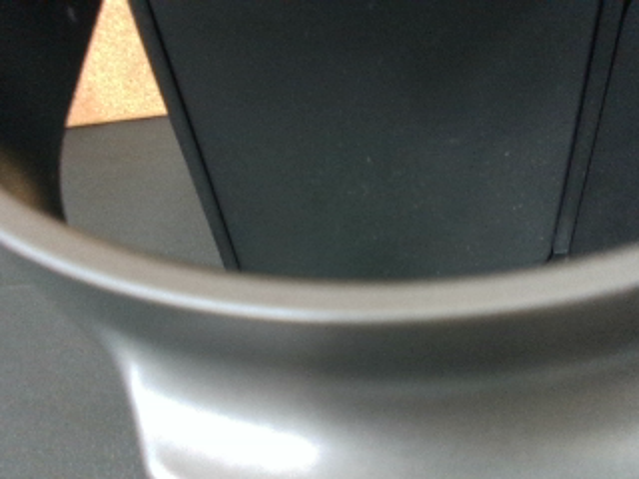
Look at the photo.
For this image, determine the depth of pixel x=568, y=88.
Roughly 16.7 centimeters.
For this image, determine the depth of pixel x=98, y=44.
Roughly 48.8 centimeters.
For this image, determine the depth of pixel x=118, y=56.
Roughly 49.5 centimeters.
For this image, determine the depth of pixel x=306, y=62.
Roughly 16.2 centimeters.
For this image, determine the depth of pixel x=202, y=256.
Roughly 40.8 centimeters.
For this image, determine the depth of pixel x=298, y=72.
Roughly 16.4 centimeters.
